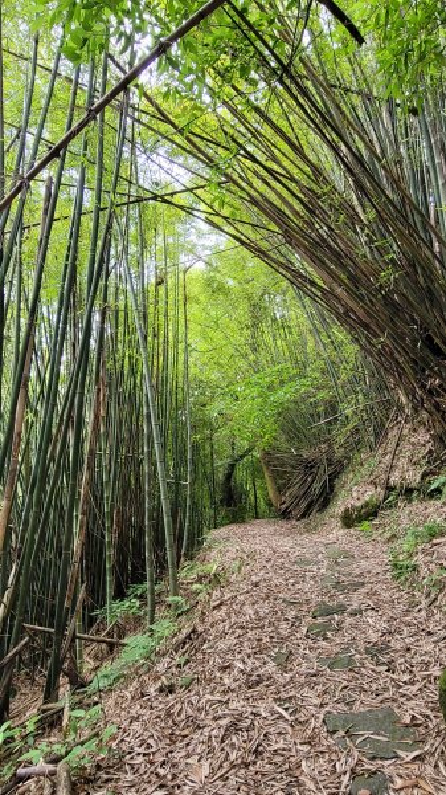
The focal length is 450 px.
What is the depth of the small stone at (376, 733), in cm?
116.2
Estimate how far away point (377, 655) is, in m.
1.524
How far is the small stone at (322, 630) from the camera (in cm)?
175.1
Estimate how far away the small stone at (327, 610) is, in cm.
190.9
